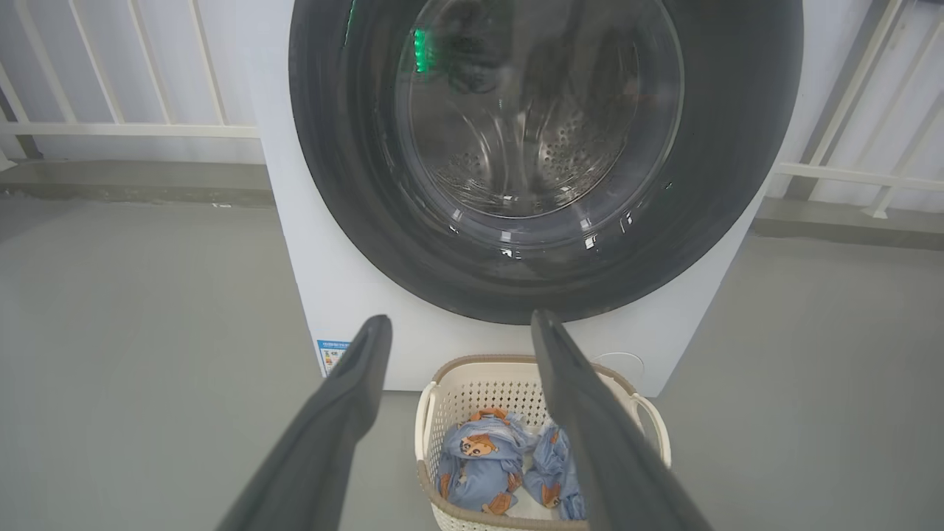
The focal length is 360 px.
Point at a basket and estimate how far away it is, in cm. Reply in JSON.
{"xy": [473, 369], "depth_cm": 55.0}
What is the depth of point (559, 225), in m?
0.48
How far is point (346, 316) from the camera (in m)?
0.53
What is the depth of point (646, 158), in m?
0.42
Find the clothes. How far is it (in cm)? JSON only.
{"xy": [476, 468], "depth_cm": 45.8}
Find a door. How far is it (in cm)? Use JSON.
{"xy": [346, 184], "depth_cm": 39.1}
